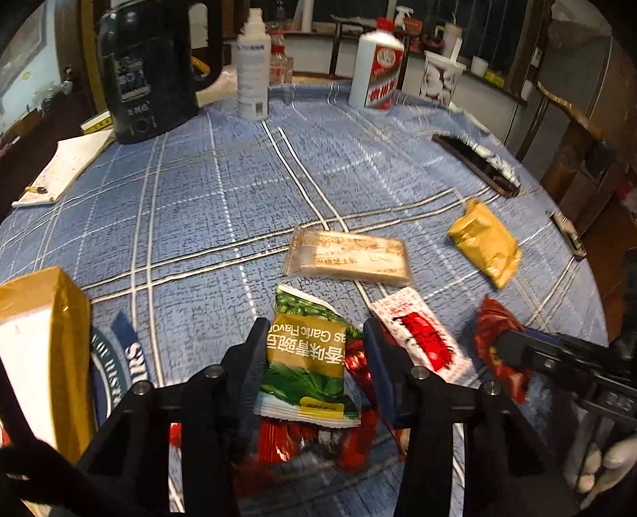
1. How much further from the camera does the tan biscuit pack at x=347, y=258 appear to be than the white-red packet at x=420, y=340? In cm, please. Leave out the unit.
4
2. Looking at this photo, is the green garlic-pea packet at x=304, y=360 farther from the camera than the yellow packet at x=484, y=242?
No
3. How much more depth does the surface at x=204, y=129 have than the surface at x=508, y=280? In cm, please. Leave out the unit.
11
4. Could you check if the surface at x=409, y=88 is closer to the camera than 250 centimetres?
Yes
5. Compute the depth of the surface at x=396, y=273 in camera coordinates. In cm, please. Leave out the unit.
16
